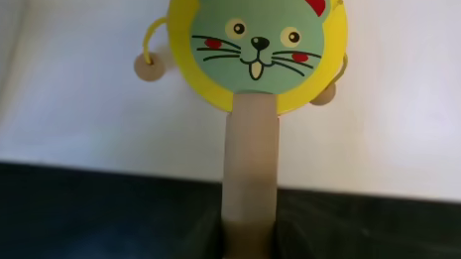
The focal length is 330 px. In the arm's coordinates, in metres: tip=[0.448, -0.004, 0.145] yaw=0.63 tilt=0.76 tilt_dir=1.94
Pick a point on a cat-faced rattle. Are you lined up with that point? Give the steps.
Cat-faced rattle: at (260, 30)
Going straight down, the gripper lands at: (248, 216)
Gap right in the image ~ -0.002 m
Gap up in the image ~ 0.051 m
Image right, in the arm's axes = (cos(yaw), sin(yaw)) = (cos(0.63), sin(0.63)) = (0.808, 0.589)
Image up, in the arm's axes = (-sin(yaw), cos(yaw)) = (-0.589, 0.808)
Move = gap right * image right + gap up * image up = -0.002 * (0.808, 0.589) + 0.051 * (-0.589, 0.808) = (-0.032, 0.040) m
New position = tip + move = (0.448, -0.004) + (-0.032, 0.040) = (0.416, 0.036) m
Distance to move = sqrt((-0.032)**2 + 0.040**2) = 0.051 m
Lined up (within 0.02 m)? 0.051 >= 0.02, so no
